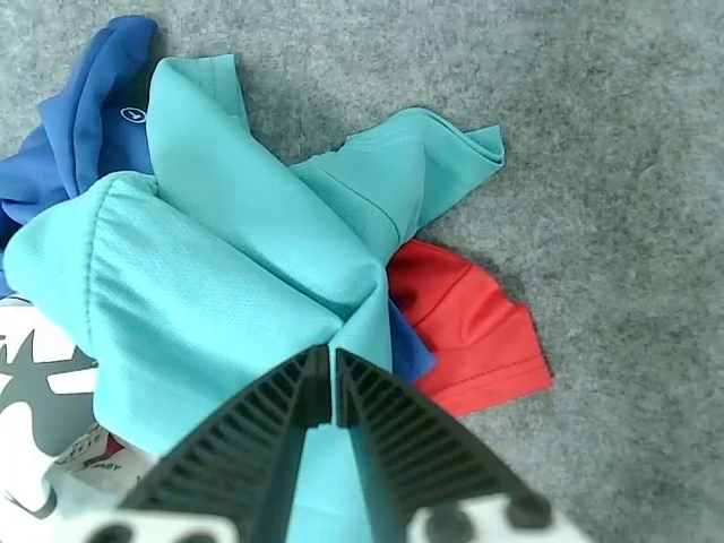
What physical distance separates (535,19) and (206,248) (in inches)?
7.69

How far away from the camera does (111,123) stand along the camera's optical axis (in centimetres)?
23.6

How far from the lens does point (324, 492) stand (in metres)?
0.168

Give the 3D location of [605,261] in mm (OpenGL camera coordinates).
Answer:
(121, 5, -252)

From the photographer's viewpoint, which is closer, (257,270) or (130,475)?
(257,270)

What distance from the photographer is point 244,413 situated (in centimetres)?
10.0

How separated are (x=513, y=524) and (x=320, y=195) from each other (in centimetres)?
16.3

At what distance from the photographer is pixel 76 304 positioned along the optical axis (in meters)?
0.150

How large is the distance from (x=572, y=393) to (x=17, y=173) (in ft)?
0.945

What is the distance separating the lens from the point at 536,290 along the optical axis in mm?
256

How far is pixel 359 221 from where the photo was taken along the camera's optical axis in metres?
0.208

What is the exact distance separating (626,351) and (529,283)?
0.188ft

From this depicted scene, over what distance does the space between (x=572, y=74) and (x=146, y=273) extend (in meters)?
0.214

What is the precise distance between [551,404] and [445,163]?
0.434ft

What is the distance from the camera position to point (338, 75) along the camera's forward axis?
0.848 feet

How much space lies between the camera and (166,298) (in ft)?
0.509

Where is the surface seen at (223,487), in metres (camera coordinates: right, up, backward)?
(-0.021, -0.034, -0.081)

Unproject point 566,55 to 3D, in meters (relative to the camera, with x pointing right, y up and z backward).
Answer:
(0.099, 0.104, -0.247)

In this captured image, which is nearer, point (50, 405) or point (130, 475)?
point (50, 405)

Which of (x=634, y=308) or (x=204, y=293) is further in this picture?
(x=634, y=308)

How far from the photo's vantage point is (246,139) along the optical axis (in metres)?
0.195
